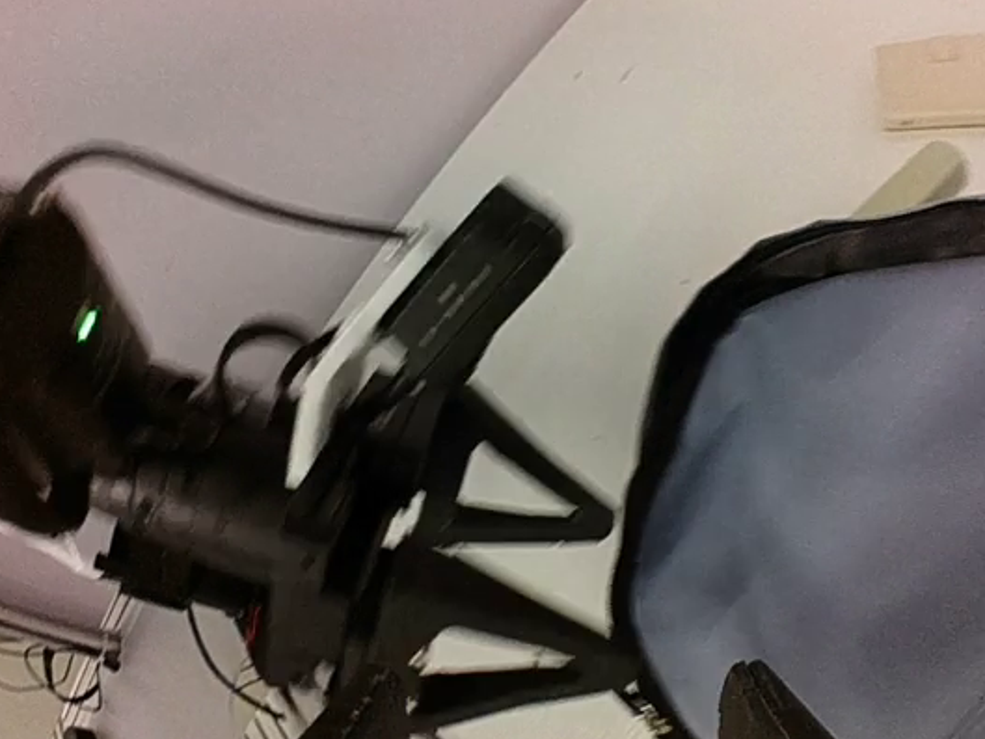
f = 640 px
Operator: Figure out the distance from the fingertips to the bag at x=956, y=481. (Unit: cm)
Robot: The bag at x=956, y=481 is 16.5 cm away.
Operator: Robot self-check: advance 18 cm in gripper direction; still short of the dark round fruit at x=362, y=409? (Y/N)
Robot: I don't see the dark round fruit anywhere in the frame.
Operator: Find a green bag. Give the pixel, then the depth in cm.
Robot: I don't see any green bag in this image.
